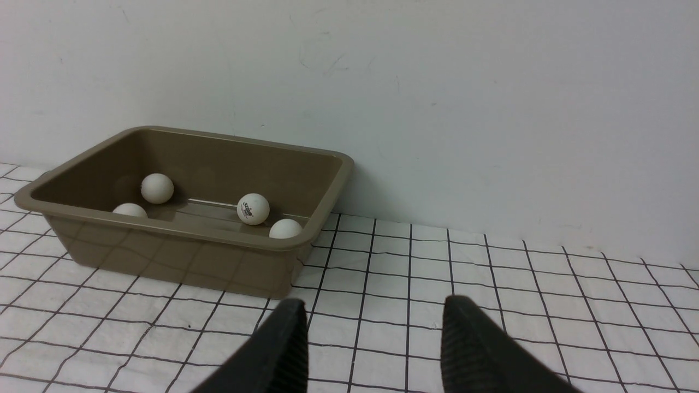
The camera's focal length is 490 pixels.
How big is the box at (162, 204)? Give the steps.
Physical size ≈ 30.9 cm
Opposite edges: (28, 184), (322, 228)
Size in pixels = √((322 − 28)² + (228 − 184)²) = 297 px
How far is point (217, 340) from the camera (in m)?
0.47
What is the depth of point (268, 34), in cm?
58.7
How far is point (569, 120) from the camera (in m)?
0.57
